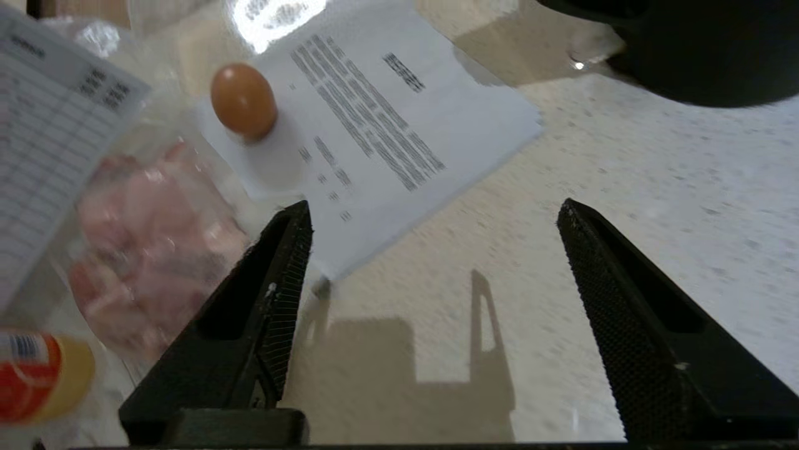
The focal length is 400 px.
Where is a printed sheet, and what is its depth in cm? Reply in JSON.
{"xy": [400, 119], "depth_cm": 26.0}
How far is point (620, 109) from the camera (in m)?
0.227
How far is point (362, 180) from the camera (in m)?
0.253
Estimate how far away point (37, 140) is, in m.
0.246
